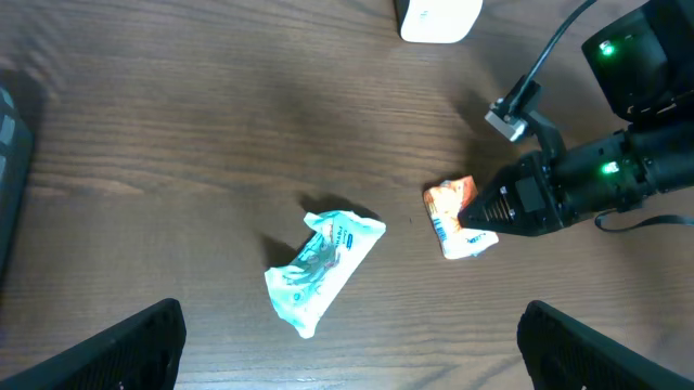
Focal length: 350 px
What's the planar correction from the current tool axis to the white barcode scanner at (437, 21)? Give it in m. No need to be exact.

right 0.10 m, up 0.08 m

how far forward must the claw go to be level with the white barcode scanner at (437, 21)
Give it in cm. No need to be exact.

around 38 cm

